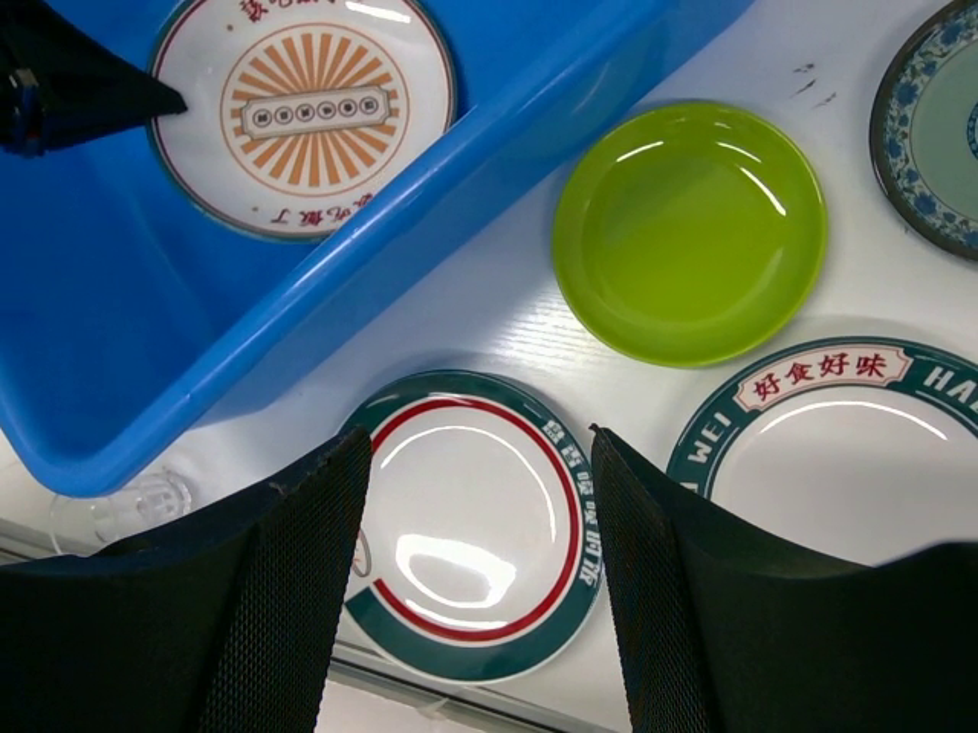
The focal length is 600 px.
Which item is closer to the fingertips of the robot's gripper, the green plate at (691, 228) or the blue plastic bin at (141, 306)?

The green plate

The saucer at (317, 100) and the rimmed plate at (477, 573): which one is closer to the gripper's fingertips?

The rimmed plate

